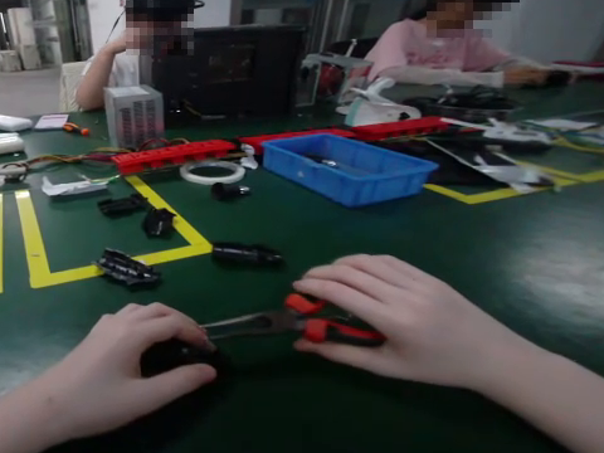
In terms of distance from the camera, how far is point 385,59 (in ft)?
5.47

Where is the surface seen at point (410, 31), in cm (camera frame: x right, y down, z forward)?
(41.4, -100.6, 175.4)

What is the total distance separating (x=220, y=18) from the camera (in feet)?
8.78

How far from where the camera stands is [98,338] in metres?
0.26

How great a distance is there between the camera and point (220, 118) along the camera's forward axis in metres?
0.98

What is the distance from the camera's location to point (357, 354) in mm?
334

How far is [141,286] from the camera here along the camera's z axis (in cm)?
37.8

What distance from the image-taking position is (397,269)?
0.34 meters

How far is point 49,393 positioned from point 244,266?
0.24m

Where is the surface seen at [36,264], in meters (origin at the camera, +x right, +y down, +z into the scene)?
(-0.264, 0.065, 0.378)

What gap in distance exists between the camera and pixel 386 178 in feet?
2.00

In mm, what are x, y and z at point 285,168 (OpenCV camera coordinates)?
(-21, -115, 659)

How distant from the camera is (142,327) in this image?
0.28 m
